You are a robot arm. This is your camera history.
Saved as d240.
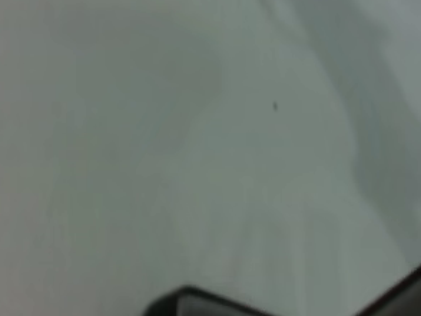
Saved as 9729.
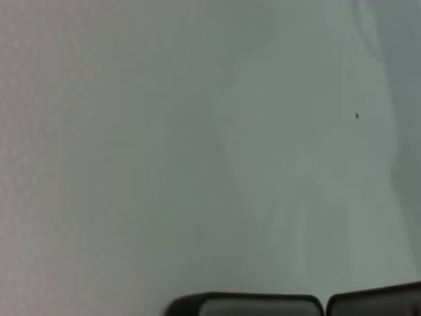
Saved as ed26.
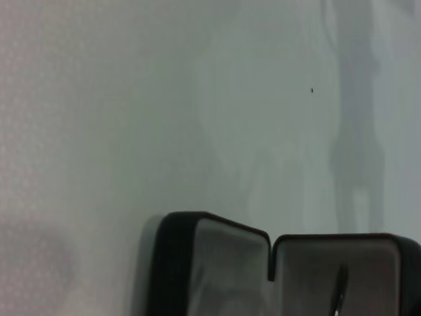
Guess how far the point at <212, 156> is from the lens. 0.218 m.
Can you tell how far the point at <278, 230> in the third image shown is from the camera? 0.259 m.
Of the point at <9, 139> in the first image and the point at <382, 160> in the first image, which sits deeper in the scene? The point at <382, 160> in the first image.
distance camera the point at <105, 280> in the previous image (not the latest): 0.186 m.
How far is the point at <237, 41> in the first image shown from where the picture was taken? 0.317 m.
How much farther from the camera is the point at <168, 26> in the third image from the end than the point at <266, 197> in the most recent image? 0.044 m.
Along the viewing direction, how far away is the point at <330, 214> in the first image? 0.313 m.
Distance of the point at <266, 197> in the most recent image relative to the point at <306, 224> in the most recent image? 0.043 m.
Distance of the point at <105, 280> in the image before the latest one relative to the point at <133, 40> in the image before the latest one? 0.070 m.
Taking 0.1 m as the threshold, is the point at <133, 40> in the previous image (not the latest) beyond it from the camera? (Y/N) Y.
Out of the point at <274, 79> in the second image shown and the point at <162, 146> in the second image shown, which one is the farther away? The point at <274, 79> in the second image shown.
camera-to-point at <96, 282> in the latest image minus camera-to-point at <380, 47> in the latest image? -0.205 m.
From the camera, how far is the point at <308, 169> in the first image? 0.315 m.
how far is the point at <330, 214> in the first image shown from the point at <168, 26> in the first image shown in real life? 0.089 m.
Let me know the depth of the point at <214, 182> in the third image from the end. 0.278 m.
